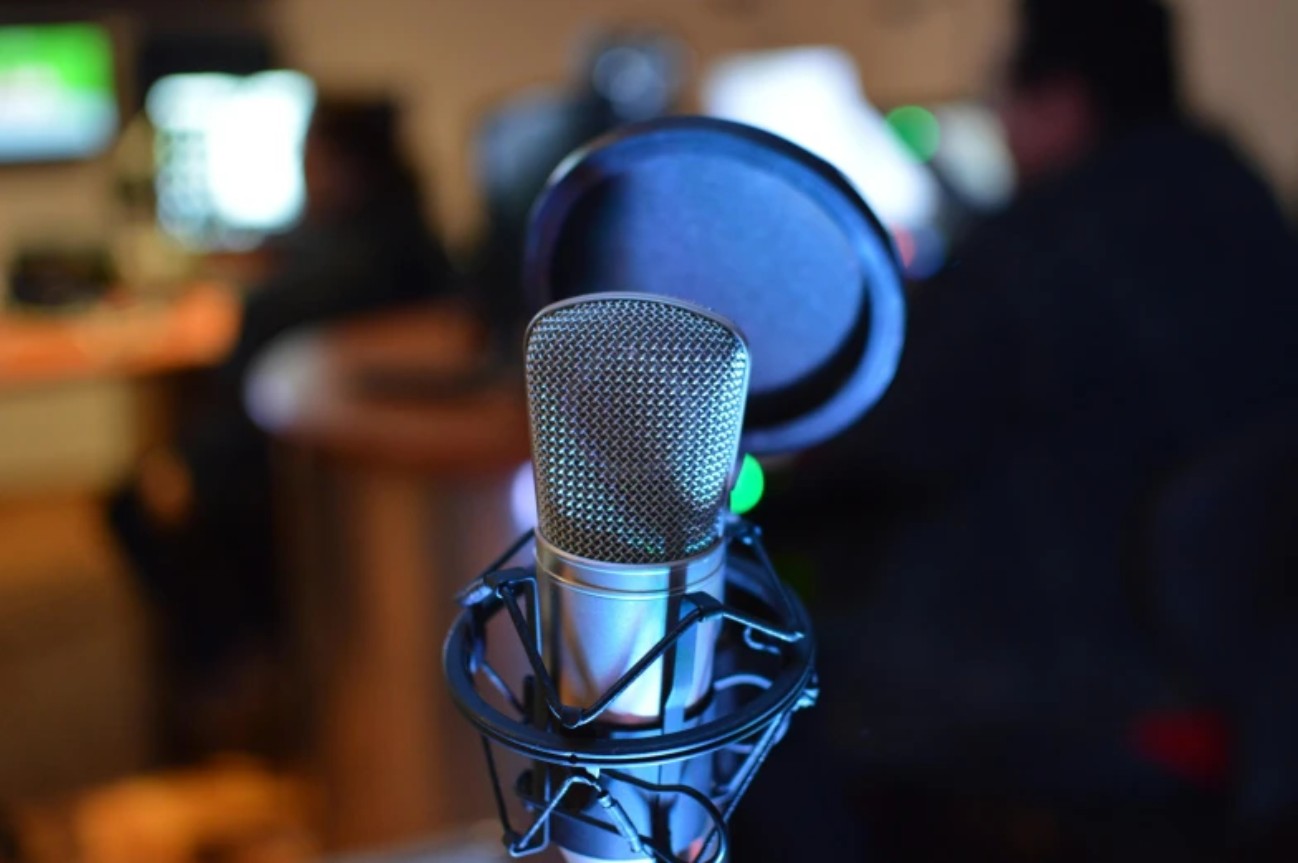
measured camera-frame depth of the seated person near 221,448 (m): 3.11
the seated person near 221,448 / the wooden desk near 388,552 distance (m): 0.72
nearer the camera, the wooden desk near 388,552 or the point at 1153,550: point at 1153,550
